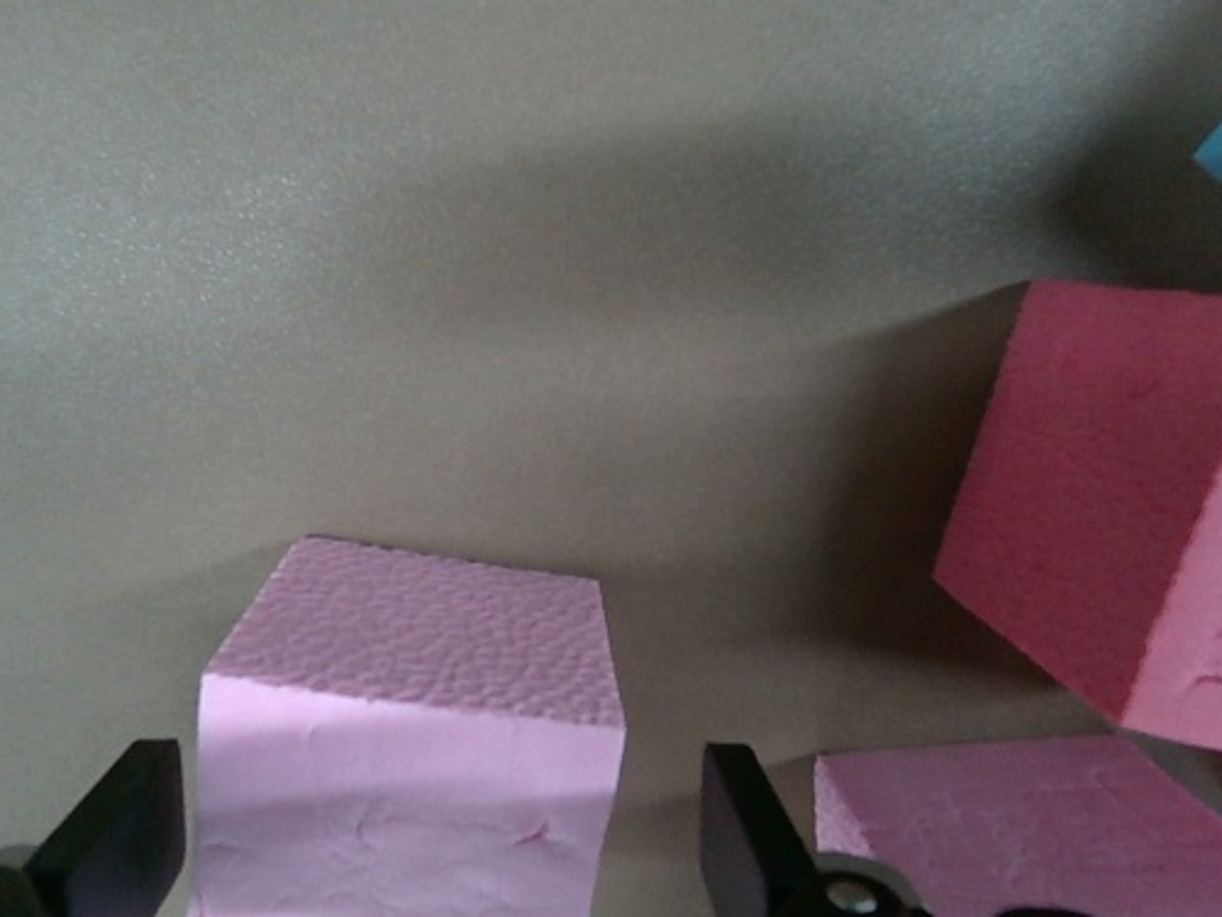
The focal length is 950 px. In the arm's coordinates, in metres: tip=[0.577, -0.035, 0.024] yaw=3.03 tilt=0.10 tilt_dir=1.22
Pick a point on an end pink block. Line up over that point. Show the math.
End pink block: at (1032, 823)
Where the gripper would land: (441, 801)
Error right in the image: about 0.107 m
Error up in the image: about -0.010 m
Image right, in the arm's axes = (cos(yaw), sin(yaw)) = (cos(3.03), sin(3.03)) = (-0.994, 0.111)
Image up, in the arm's axes = (-sin(yaw), cos(yaw)) = (-0.111, -0.994)
Move = error right * image right + error up * image up = 0.107 * (-0.994, 0.111) + (-0.010) * (-0.111, -0.994) = (-0.105, 0.022) m
Goal = tip + move = (0.577, -0.035) + (-0.105, 0.022) = (0.472, -0.013) m
Length of the move = sqrt((-0.105)^2 + 0.022^2) = 0.107 m
Lined up before moving (within 0.02 m)? 0.107 >= 0.02, so no
